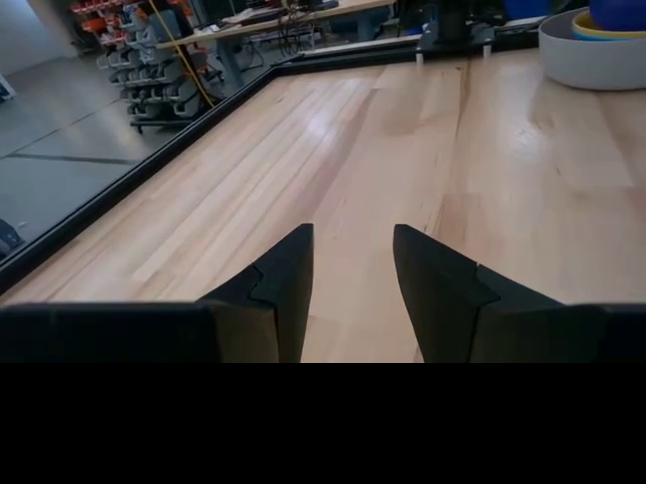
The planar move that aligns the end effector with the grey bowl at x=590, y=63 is 281mm right and 60mm up.
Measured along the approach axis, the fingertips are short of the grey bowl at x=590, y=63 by 285mm.
